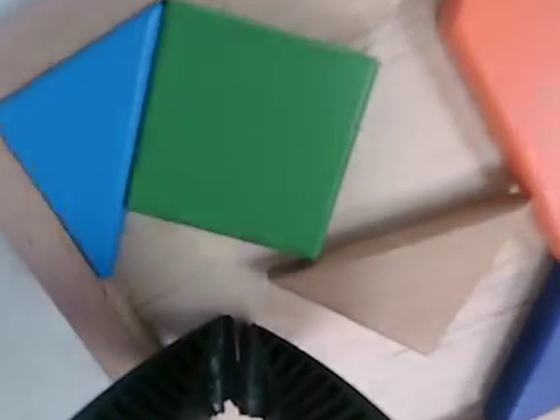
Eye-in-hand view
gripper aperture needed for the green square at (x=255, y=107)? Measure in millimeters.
Probably around 39 millimeters.
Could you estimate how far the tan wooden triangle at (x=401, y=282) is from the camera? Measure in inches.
Depth: 5.1 inches.
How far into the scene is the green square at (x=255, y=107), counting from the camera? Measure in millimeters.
It's roughly 111 millimeters from the lens.
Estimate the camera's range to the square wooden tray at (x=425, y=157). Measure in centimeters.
Looks like 12.5 centimeters.
